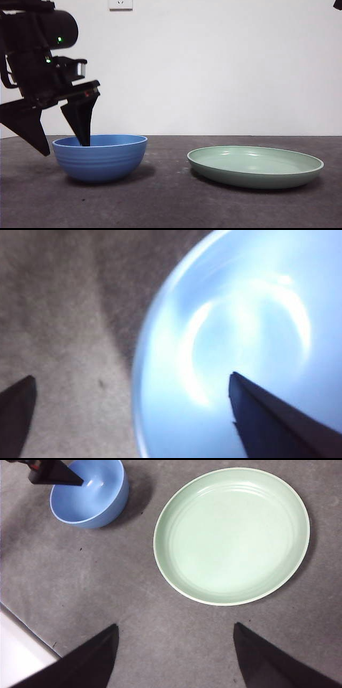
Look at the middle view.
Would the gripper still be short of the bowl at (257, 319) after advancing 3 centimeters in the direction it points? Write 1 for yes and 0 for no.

1

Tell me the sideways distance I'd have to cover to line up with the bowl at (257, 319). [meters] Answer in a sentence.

Taken left-right from the claw, the bowl at (257, 319) is located 0.062 meters right.

